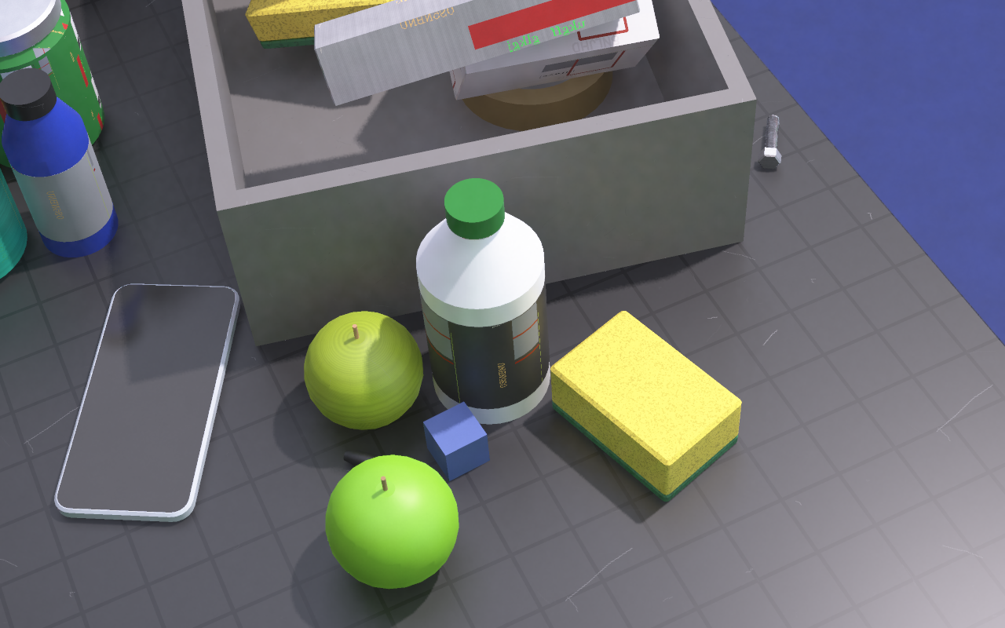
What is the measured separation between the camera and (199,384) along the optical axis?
0.937 meters

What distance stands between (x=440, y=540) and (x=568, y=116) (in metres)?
0.339

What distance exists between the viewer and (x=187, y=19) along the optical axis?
96.4 cm

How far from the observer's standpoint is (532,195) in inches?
36.04

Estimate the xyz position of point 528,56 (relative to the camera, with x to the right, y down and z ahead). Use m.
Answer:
(0.015, -0.153, 0.968)

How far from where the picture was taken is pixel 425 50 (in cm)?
93.5

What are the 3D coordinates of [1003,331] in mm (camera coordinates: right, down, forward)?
(580, 20, 1891)

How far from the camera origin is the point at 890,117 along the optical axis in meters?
2.112

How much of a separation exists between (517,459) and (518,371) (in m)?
0.052

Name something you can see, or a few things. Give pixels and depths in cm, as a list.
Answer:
- bottle (55, 166): 95.1 cm

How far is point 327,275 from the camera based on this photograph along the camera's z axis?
928 mm

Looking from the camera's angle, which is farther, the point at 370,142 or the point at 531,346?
the point at 370,142

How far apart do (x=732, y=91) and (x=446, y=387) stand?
0.228 m

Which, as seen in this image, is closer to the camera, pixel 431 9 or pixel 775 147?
pixel 431 9

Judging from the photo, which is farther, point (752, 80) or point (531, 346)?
point (752, 80)

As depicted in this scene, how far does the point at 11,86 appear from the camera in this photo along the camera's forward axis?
3.054 ft

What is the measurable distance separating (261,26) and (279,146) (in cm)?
7.8

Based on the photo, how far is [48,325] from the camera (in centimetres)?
98.1
